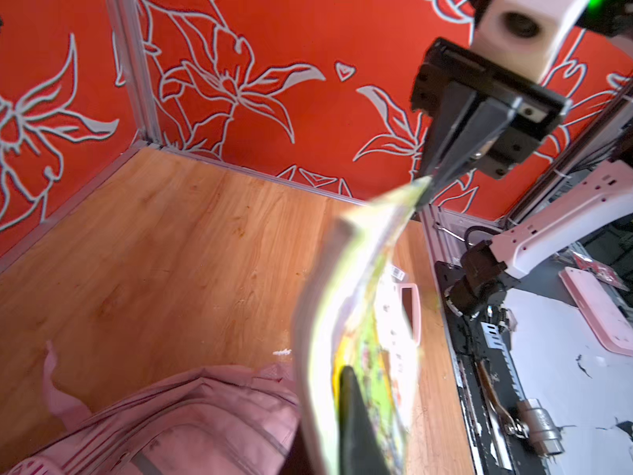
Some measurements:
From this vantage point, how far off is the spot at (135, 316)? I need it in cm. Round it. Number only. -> 41
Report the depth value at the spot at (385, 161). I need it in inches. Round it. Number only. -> 27
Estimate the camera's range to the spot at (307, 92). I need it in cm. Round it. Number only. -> 60
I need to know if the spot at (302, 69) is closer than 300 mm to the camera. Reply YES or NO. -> NO
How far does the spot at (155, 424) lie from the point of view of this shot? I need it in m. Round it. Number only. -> 0.30
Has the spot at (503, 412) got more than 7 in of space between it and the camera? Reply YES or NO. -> YES
